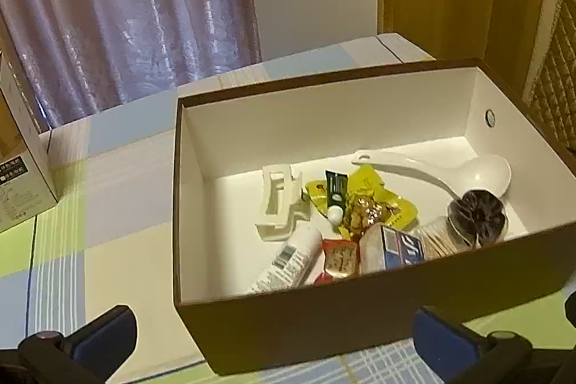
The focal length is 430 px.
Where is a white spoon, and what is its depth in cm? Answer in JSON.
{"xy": [490, 170], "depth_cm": 42.8}
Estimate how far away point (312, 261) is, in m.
0.405
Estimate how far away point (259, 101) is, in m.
0.432
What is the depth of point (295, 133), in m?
0.470
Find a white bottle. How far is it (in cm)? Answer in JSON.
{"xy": [287, 271], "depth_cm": 37.1}
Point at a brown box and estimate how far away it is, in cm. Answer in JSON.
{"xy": [426, 111], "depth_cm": 47.2}
